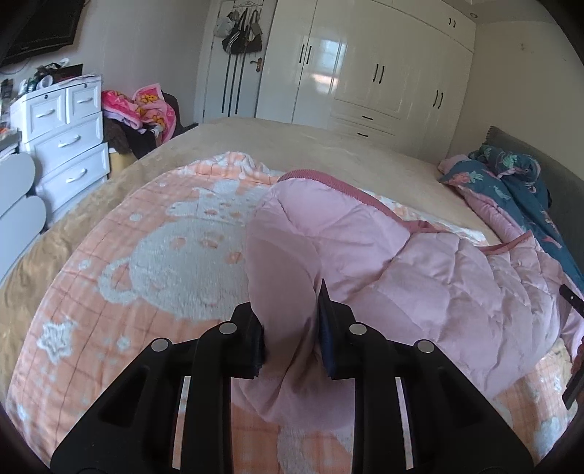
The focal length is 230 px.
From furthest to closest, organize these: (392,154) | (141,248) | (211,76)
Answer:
(211,76) → (392,154) → (141,248)

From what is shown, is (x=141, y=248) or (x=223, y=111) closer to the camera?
(x=141, y=248)

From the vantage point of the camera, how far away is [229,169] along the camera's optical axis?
50.1 cm

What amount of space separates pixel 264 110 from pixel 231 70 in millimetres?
931

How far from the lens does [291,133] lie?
111.2cm

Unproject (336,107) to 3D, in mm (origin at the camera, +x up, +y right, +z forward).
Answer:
(1343, 476, 2115)

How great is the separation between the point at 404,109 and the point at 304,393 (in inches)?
107.92

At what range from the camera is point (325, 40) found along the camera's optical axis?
1.661 m

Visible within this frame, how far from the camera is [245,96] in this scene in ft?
8.152

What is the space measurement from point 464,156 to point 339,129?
4.735 feet

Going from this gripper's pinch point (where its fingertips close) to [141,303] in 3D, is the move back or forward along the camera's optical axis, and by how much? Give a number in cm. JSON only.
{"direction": "forward", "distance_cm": 8.7}

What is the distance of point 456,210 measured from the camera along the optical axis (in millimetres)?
754

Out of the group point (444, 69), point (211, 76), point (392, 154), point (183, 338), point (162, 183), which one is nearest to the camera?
point (183, 338)

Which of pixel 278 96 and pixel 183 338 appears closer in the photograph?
pixel 183 338

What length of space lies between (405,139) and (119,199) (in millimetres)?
2724

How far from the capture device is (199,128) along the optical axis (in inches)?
36.53

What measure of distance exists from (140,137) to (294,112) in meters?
1.611

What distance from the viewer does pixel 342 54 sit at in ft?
5.730

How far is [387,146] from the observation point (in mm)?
2324

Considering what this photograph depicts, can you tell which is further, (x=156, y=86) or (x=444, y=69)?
(x=444, y=69)

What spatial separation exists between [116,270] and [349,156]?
3.157 feet

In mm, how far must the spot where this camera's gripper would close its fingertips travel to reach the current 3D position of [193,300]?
173

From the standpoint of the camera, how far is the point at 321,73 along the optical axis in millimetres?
1899

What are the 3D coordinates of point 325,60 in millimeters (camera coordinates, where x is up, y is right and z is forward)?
(1774, 349, 1804)

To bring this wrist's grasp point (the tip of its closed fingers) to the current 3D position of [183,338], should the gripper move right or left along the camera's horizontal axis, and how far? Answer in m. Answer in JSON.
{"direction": "left", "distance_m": 0.117}

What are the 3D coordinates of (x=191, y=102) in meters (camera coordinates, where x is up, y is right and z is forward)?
(1.783, -1.381, 2.496)

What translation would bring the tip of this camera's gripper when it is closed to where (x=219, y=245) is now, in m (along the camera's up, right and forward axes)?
(0.015, -0.111, 0.202)
